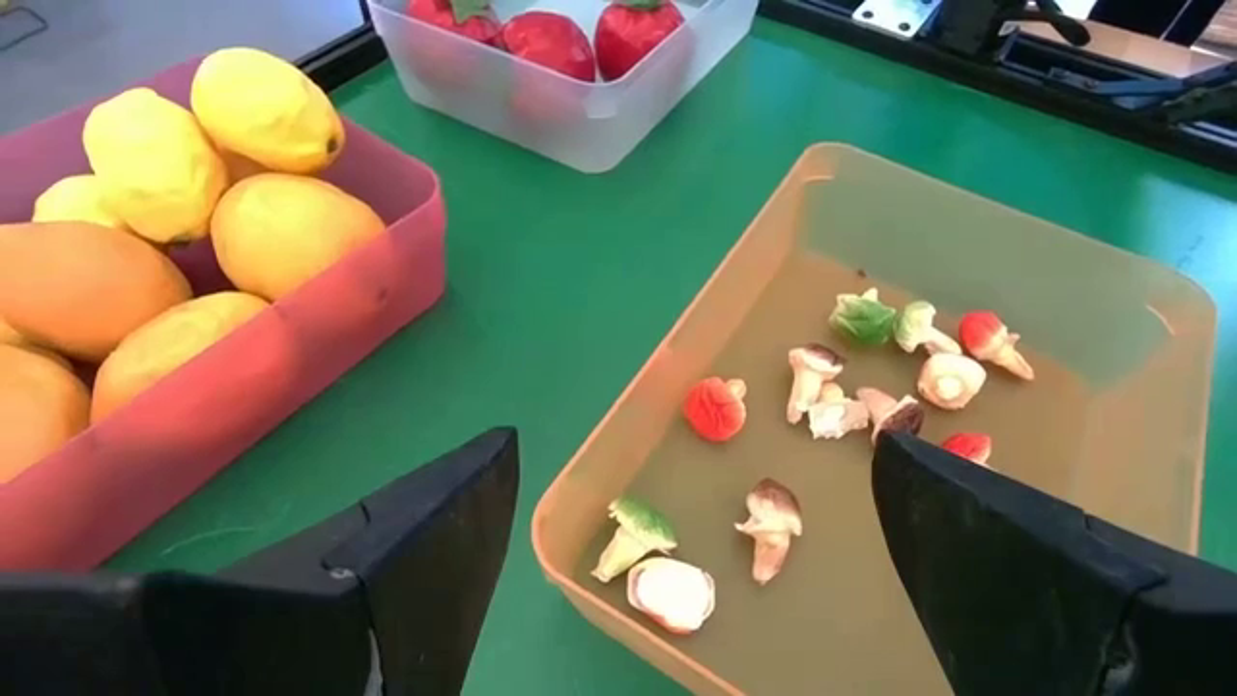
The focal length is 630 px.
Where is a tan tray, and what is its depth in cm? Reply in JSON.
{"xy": [861, 225], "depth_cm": 33.0}
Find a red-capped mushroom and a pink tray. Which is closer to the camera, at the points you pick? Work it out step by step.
Red-capped mushroom: at (716, 412), depth ≈ 27.6 cm
Pink tray: at (130, 466), depth ≈ 23.0 cm
Depths: 23.0 < 27.6
Closer to the camera: pink tray
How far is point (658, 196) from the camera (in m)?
0.389
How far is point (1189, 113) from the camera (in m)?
0.425
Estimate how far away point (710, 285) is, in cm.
26.1
